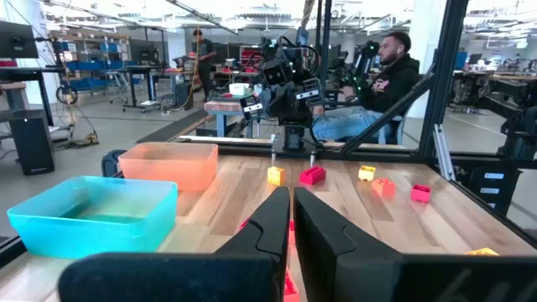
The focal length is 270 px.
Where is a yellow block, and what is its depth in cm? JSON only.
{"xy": [277, 172], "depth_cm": 59.3}
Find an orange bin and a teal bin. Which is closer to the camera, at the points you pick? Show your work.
Orange bin: at (179, 163), depth ≈ 53.5 cm
Teal bin: at (59, 227), depth ≈ 33.6 cm
Compare the depths: 33.6 < 53.5
Answer: teal bin
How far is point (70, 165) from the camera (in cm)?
303.4
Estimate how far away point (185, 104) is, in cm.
488.3
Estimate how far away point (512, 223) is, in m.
0.461
